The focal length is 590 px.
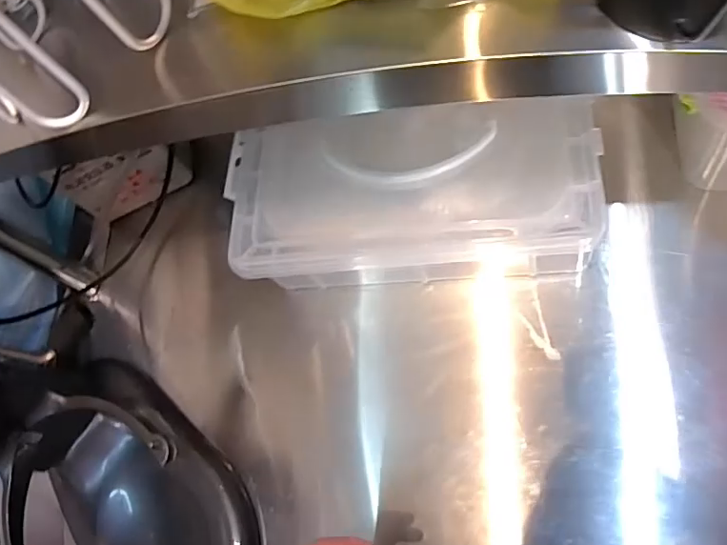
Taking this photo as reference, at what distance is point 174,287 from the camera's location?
962 millimetres

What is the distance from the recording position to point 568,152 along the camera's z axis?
490 millimetres

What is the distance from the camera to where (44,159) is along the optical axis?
59.6 centimetres

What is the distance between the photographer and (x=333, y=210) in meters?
0.583

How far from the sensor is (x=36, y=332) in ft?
2.184

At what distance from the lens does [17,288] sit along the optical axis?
0.638m

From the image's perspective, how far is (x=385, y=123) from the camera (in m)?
0.575

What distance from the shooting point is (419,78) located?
22.22 inches

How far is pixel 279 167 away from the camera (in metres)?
0.607
